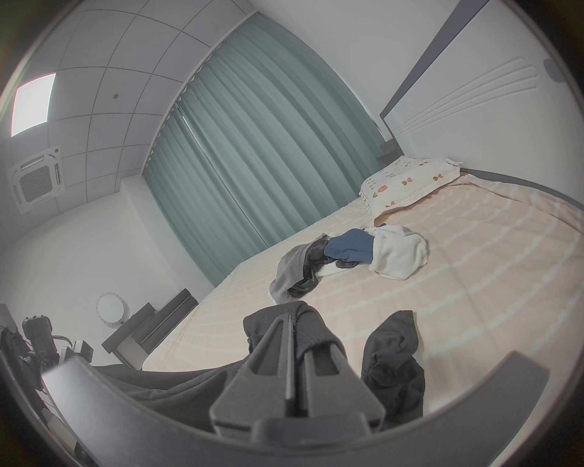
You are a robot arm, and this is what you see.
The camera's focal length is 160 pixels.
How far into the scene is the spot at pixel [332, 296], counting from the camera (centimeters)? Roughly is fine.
41 cm
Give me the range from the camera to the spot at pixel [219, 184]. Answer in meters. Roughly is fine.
1.84 m
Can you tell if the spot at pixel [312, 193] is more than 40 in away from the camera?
yes
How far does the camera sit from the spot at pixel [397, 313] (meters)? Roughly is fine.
0.21 m
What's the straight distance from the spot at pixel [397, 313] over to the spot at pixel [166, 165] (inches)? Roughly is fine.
121 in
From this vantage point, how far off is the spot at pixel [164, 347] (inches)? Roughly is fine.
29 in
